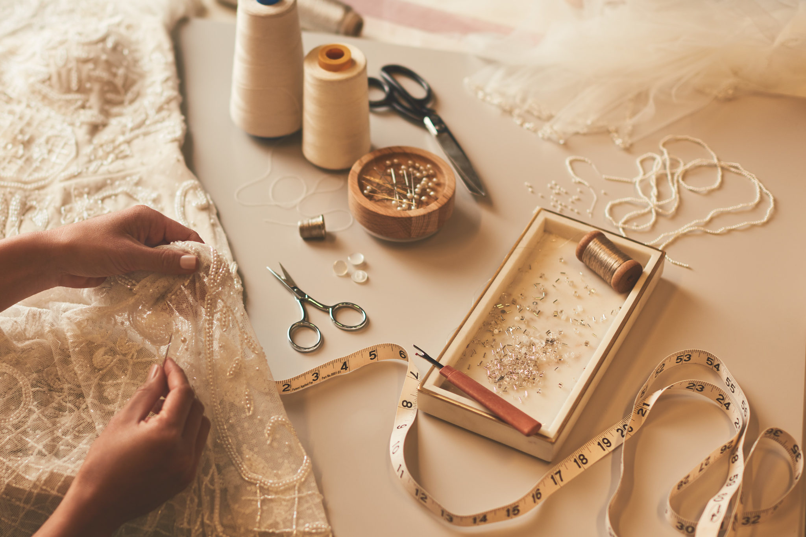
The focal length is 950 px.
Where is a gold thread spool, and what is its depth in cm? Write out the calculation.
Position in the image: (609, 261)
Edge pixels: (582, 238), (634, 283)
Span in the image = sqrt((634 - 582)^2 + (283 - 238)^2) = 69 px
True span: about 6.0 cm
Depth = focal length * true span / span in the image = 950 * 6.0 / 69 = 82.6 cm
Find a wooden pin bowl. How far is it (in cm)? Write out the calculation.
Position in the image: (390, 215)
Edge pixels: (347, 188), (453, 204)
Span in the image = sqrt((453 - 347)^2 + (204 - 188)^2) = 107 px
True span: about 9.7 cm
Depth = focal length * true span / span in the image = 950 * 9.7 / 107 = 86.1 cm
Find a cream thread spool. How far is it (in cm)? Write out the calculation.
Position in the image: (334, 107)
Edge pixels: (334, 168), (336, 44)
Span in the image = sqrt((336 - 334)^2 + (168 - 44)^2) = 124 px
True span: about 11.7 cm
Depth = focal length * true span / span in the image = 950 * 11.7 / 124 = 89.6 cm
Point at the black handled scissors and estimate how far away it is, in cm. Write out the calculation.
Position in the image: (423, 118)
Edge pixels: (381, 68), (486, 194)
Span in the image = sqrt((486 - 381)^2 + (194 - 68)^2) = 164 px
True span: about 17.3 cm
Depth = focal length * true span / span in the image = 950 * 17.3 / 164 = 100.2 cm
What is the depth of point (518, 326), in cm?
81.2
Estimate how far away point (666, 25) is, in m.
1.02
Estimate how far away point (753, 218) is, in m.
0.91
